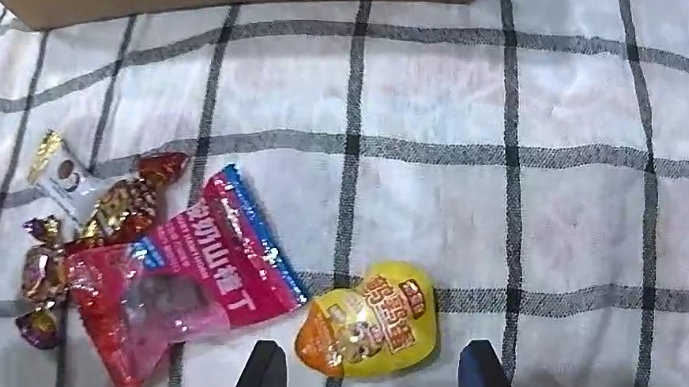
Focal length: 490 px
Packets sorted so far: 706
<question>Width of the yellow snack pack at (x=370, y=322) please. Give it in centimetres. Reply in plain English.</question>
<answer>Looks like 4.5 cm.</answer>
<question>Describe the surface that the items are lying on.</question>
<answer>They are on a slightly wrinkled white cloth with a dark grid pattern.</answer>
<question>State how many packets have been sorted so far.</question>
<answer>706 packets</answer>
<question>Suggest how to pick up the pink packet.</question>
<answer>Pinch it gently, without crushing the contents</answer>
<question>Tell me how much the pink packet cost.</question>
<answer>Can't tell from the photo</answer>
